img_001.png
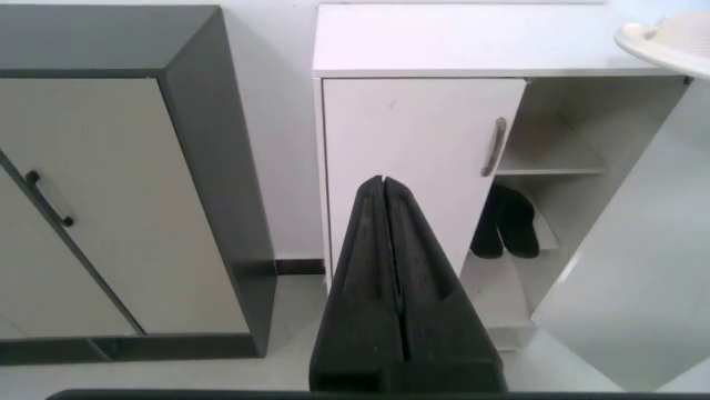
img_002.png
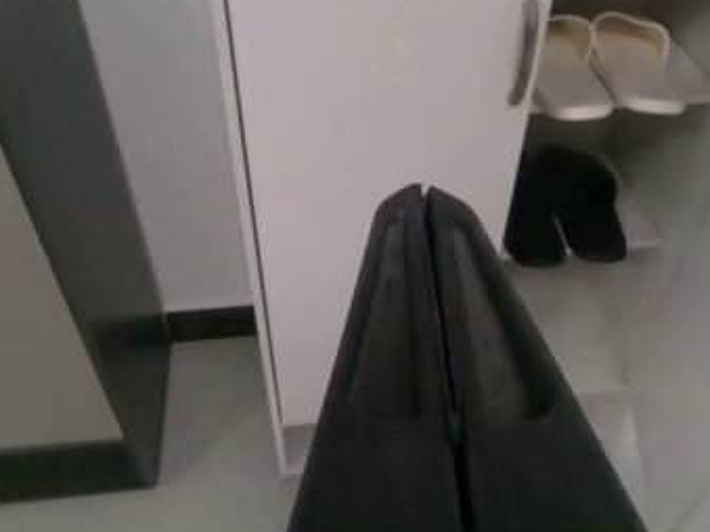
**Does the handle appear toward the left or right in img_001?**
Left.

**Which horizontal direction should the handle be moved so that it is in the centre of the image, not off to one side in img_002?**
Left.

